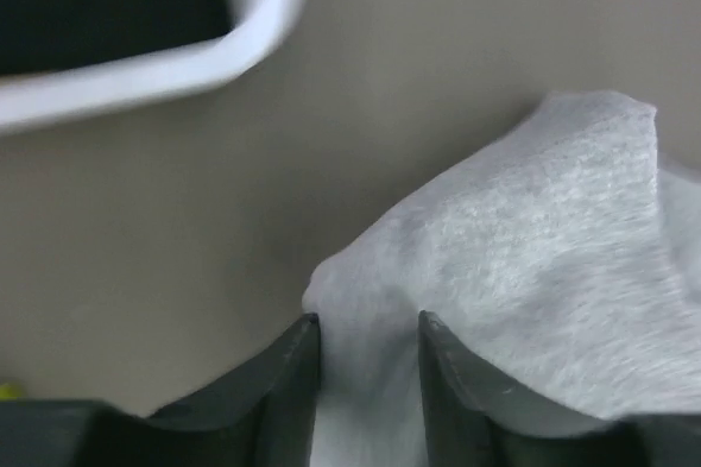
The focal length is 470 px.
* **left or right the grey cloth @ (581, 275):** Right.
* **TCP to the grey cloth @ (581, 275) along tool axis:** 49 millimetres.
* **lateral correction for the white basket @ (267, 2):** Left.
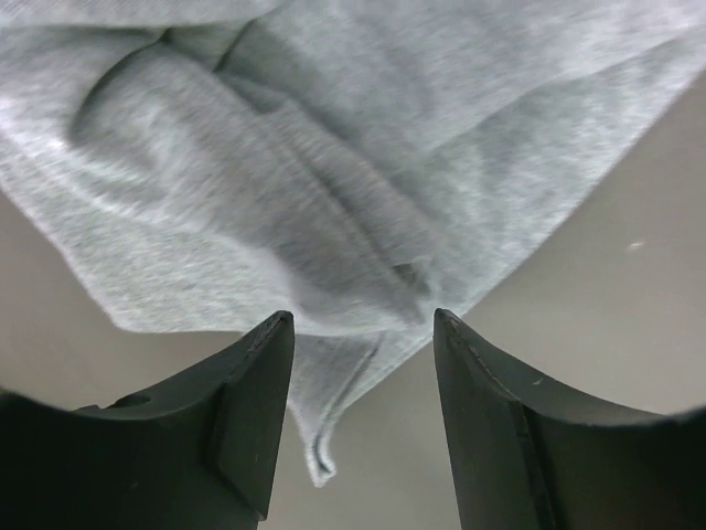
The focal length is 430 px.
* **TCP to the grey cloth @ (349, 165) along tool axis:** 26 millimetres.
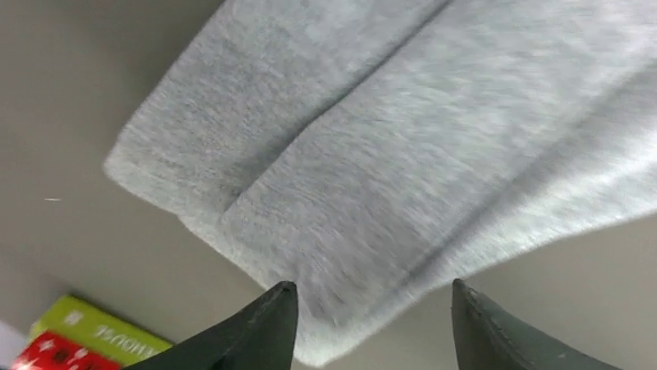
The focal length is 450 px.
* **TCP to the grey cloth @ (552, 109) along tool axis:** 48 millimetres.
